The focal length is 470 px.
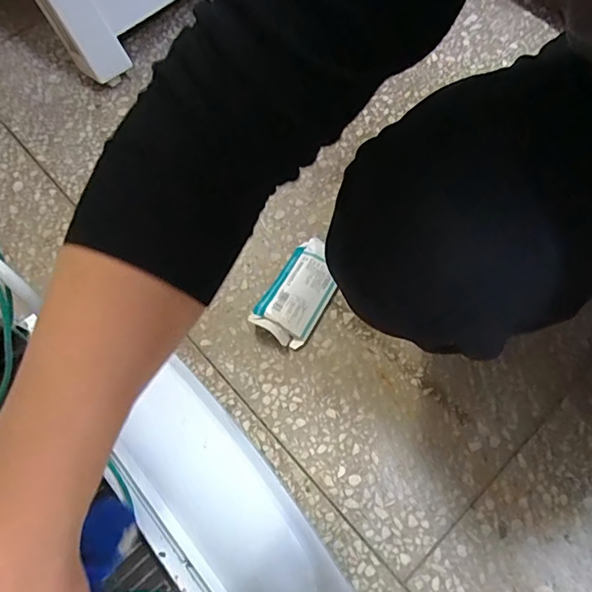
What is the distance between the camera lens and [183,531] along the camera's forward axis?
1.477ft

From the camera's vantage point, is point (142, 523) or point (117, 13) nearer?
point (142, 523)

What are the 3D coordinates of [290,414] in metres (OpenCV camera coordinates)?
(-0.007, 0.145, 0.581)

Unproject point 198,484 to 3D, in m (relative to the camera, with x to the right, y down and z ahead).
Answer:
(-0.100, 0.194, 0.488)

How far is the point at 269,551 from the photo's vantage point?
1.521 ft

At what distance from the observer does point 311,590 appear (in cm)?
44.0

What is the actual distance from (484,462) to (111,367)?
1.569ft

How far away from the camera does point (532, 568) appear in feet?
1.678

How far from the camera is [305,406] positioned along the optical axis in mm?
583

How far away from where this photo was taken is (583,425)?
0.562m

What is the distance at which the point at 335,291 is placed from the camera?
24.64 inches

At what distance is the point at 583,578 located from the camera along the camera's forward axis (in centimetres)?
50.6

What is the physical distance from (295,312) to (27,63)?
25.21 inches

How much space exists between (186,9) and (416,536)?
880 mm

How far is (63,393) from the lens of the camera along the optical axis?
20.3 cm

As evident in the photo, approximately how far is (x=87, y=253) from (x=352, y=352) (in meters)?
0.427

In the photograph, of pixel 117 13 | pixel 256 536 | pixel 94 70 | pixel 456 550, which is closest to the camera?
pixel 256 536

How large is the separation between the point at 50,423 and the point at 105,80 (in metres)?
0.740

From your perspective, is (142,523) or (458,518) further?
(458,518)

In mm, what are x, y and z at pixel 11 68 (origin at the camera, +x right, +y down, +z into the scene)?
(-483, -388, 807)

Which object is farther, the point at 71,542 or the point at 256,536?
the point at 256,536

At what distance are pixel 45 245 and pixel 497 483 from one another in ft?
2.181

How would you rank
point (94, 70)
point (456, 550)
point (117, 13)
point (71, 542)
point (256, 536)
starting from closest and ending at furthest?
point (71, 542), point (256, 536), point (456, 550), point (117, 13), point (94, 70)
